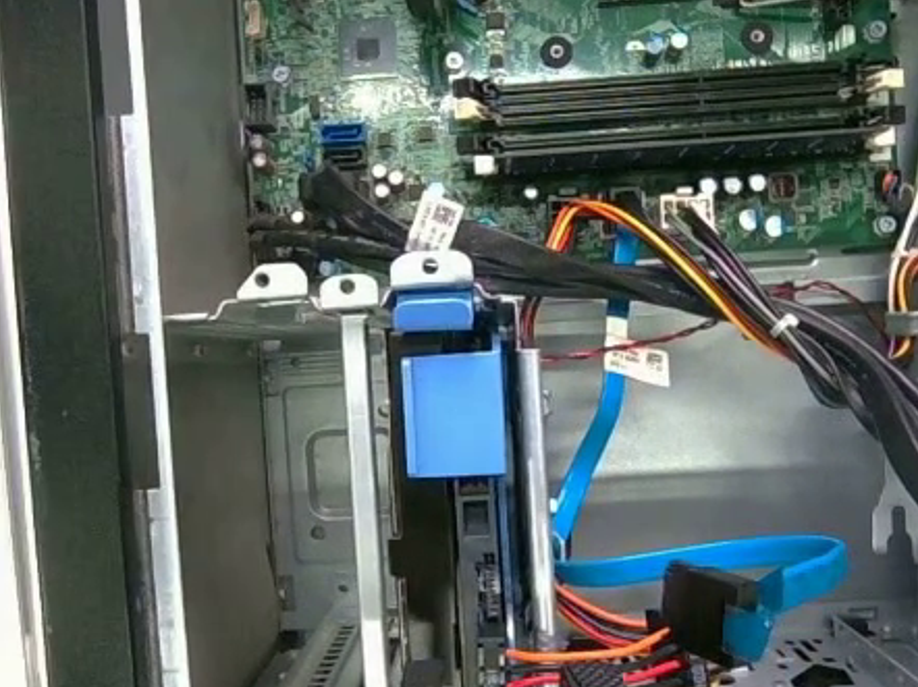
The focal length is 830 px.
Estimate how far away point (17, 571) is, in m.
0.347
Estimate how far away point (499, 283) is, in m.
0.255
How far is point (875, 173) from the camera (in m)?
0.306
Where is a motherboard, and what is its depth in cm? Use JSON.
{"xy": [528, 42], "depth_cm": 31.1}
